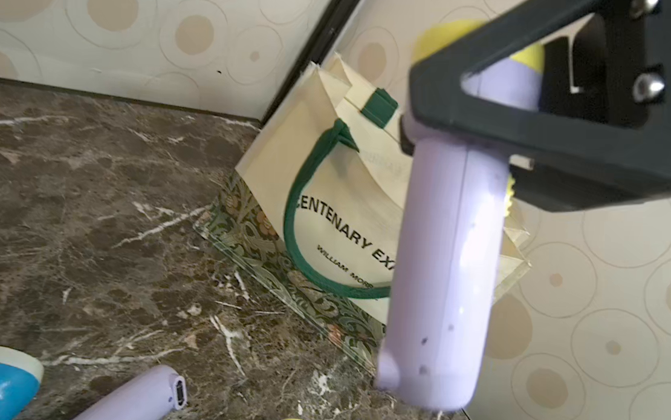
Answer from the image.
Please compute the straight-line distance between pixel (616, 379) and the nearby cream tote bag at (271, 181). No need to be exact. 0.52 m
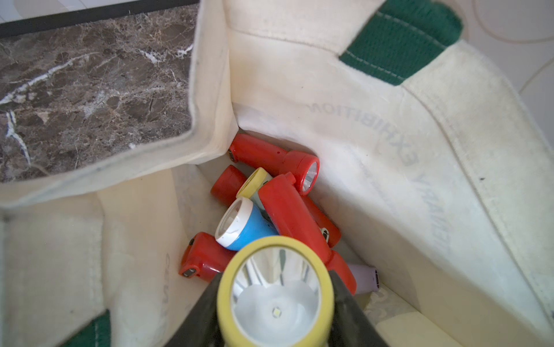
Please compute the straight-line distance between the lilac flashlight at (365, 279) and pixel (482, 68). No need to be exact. 0.25 m
